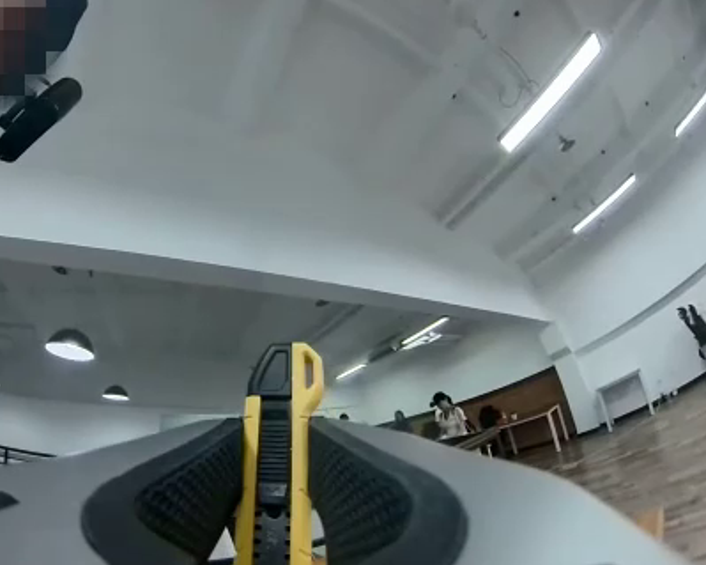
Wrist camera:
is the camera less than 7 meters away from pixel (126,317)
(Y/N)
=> Y
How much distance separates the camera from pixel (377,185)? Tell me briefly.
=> Pixel (377,185) sits about 3.20 meters away.
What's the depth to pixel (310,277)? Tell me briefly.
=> About 1.71 meters.
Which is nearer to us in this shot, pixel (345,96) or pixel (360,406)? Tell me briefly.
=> Pretty sure it's pixel (345,96).
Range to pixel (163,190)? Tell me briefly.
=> Depth: 1.42 meters.
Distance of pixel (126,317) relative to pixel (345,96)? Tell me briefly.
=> It comes to 5.12 meters.
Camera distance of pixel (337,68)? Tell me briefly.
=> Estimated at 2.06 meters.
